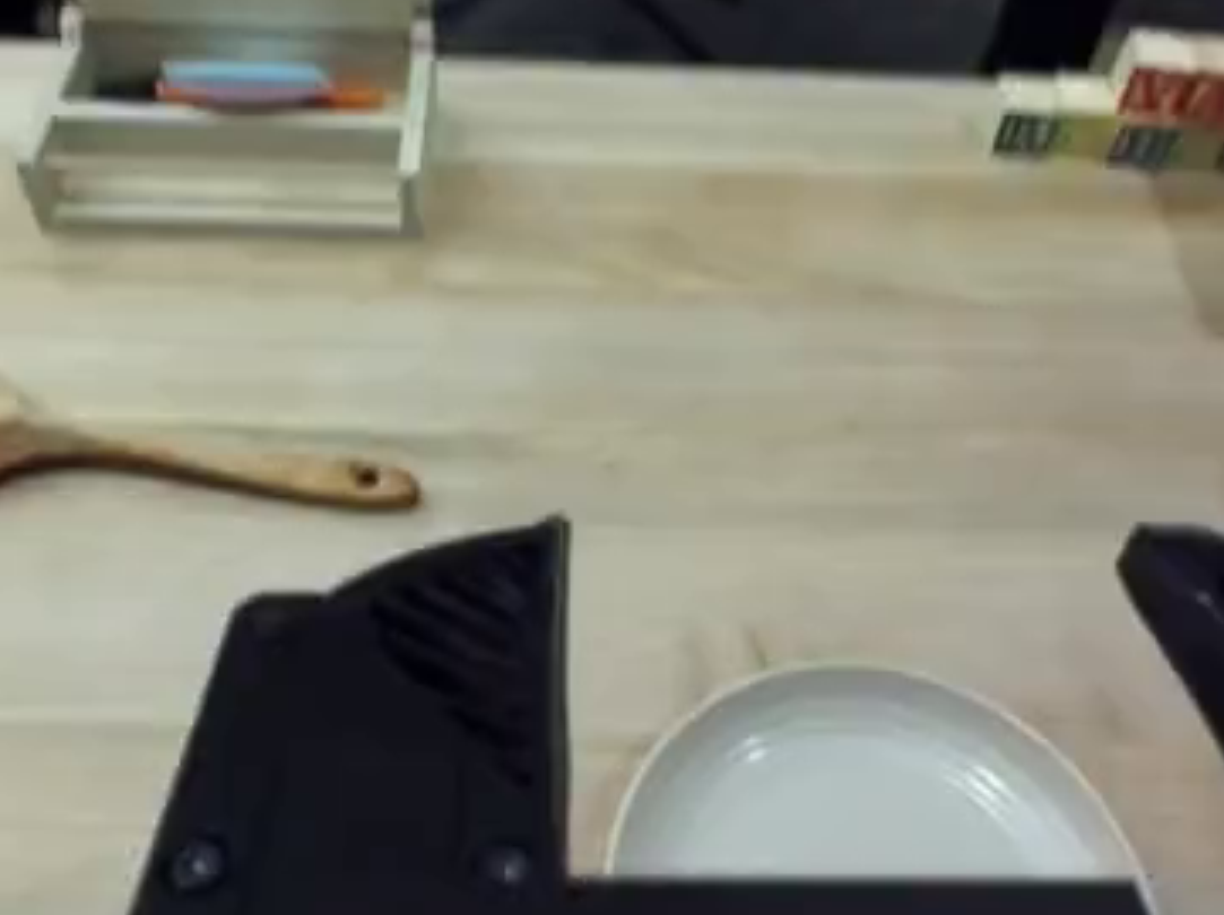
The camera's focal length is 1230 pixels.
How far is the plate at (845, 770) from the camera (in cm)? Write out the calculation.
Real span ≈ 15.2 cm
Edges: (647, 764), (1097, 793)
Apparent span = √((1097 - 647)² + (793 - 764)²) = 451 px
Distance from the camera = focal length · real span / apparent span = 1230 · 15.2 / 451 = 41.5 cm
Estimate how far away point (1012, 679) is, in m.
0.47
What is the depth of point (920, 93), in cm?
70.0
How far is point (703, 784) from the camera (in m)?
0.43
